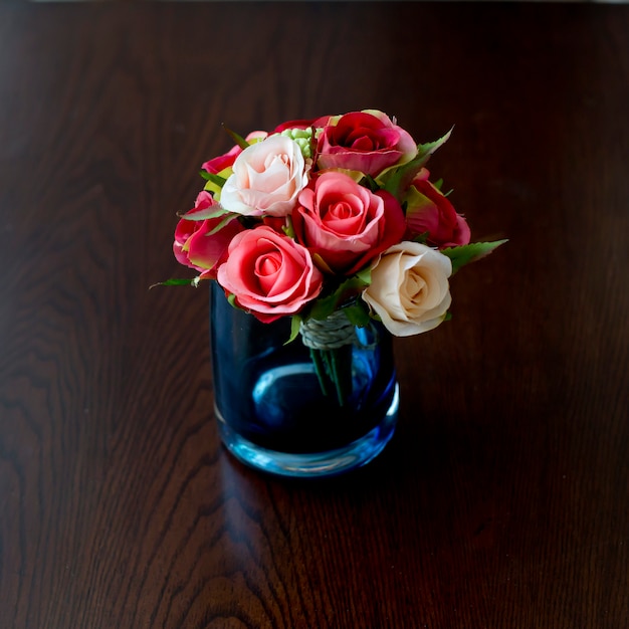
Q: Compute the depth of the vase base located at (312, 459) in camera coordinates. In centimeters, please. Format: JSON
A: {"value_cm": 75.5}
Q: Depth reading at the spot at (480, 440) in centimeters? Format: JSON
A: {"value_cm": 78.5}
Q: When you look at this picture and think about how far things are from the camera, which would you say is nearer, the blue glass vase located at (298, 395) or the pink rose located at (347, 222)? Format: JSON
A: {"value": "pink rose"}
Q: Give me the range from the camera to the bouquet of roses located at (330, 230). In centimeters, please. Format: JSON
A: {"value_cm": 62.4}
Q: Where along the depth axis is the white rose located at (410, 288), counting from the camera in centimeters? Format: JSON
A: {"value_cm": 62.9}
